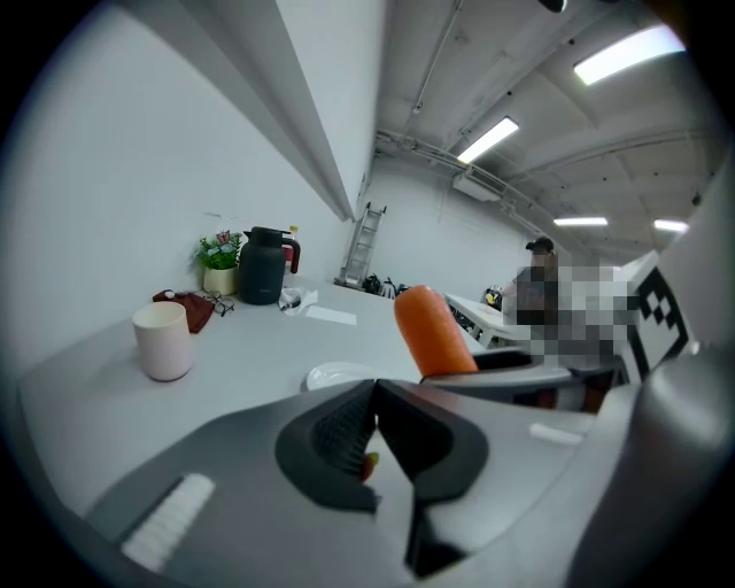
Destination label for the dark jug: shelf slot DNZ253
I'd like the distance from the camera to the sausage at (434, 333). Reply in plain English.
As far as I can tell, the sausage at (434, 333) is 0.12 metres from the camera.

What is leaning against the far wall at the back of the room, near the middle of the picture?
It is a ladder.

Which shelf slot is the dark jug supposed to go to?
The dark jug should go to shelf slot DNZ253.

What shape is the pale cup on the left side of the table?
The cup is roughly cylindrical with a rounded base.

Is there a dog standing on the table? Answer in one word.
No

